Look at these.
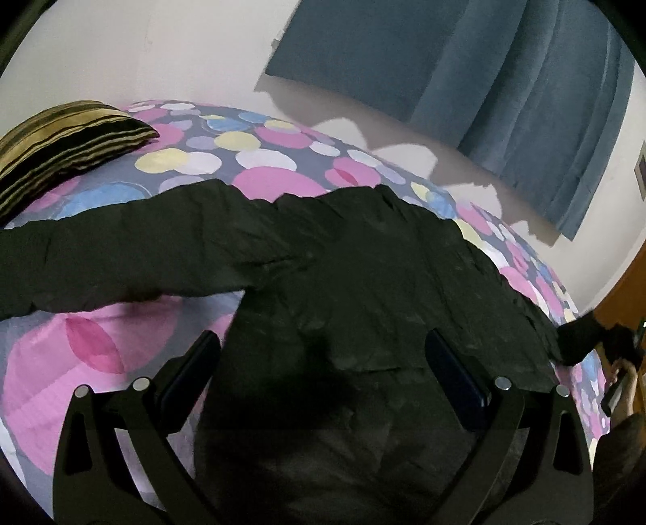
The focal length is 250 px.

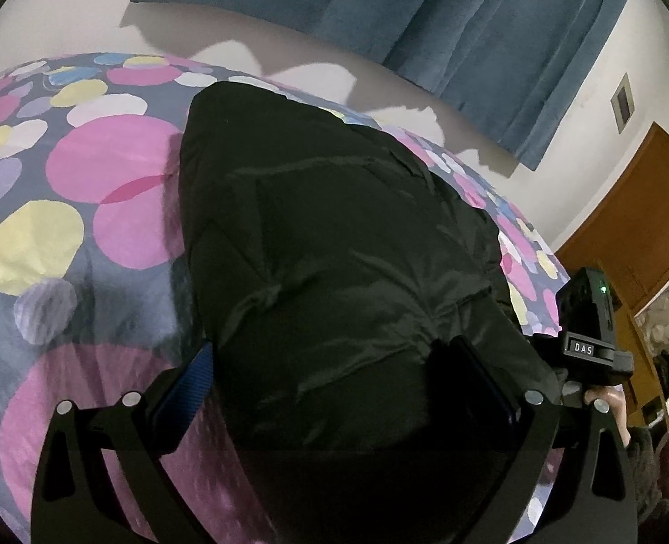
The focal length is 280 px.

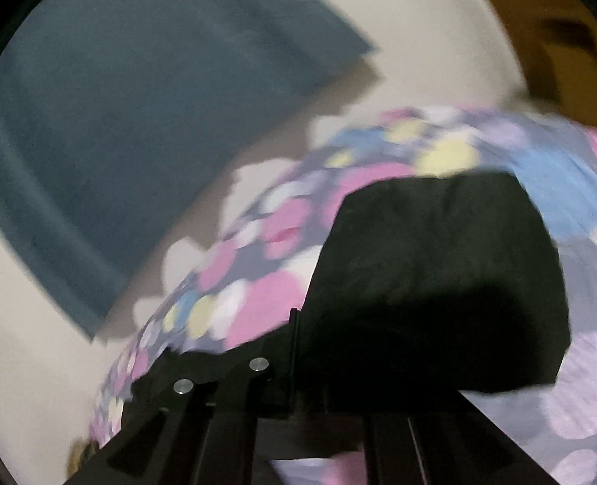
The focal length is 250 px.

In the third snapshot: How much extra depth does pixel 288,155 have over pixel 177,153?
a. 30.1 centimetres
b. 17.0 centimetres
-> b
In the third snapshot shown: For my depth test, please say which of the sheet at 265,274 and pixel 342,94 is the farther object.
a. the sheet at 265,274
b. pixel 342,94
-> b
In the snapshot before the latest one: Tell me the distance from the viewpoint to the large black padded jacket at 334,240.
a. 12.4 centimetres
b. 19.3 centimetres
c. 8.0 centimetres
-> a
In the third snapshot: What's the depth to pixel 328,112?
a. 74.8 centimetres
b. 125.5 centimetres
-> a
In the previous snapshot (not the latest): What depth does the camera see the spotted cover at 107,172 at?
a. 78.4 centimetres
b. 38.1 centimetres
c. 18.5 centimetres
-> c
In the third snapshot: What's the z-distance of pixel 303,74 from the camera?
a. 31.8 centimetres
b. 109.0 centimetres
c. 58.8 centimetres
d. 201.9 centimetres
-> c
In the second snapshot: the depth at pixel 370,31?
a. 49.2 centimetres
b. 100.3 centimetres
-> a
